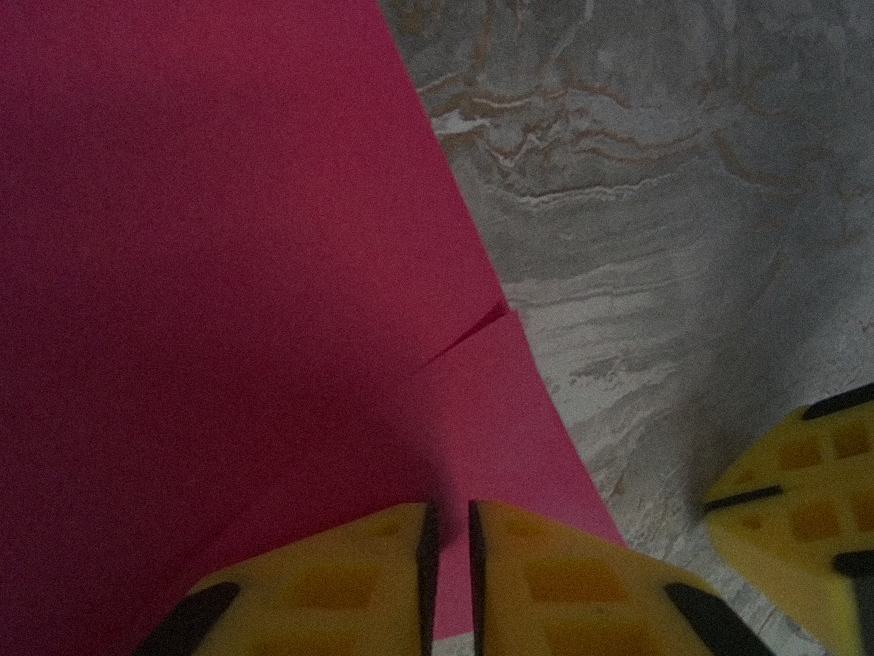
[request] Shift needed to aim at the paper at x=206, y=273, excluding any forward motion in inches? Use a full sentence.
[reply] Depth aside, aligning with the paper at x=206, y=273 needs a move of 1.2 inches to the left and 1.9 inches up.
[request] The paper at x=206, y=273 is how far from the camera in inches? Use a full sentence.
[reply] The camera sees the paper at x=206, y=273 at a depth of 2.7 inches.
